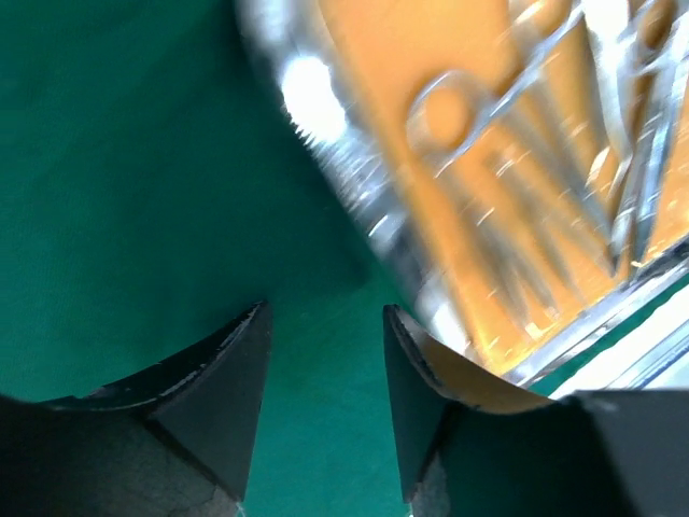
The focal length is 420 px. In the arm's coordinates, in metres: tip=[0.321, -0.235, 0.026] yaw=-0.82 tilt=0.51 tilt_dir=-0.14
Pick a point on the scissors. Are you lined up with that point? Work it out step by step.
Scissors: at (669, 64)
Going straight down, the gripper lands at: (320, 302)
Gap right in the image ≈ 0.138 m
Gap up in the image ≈ 0.073 m
Image right, in the arm's axes = (cos(yaw), sin(yaw)) = (cos(-0.82), sin(-0.82)) = (0.682, -0.731)
Image up, in the arm's axes = (-sin(yaw), cos(yaw)) = (0.731, 0.682)
Move = gap right × image right + gap up × image up = 0.138 × (0.682, -0.731) + 0.073 × (0.731, 0.682) = (0.147, -0.051) m
New position = tip + move = (0.321, -0.235) + (0.147, -0.051) = (0.468, -0.286) m
Length of the move = √(0.147² + (-0.051)²) = 0.156 m
Lined up (within 0.02 m)? 0.156 ≥ 0.02, so no
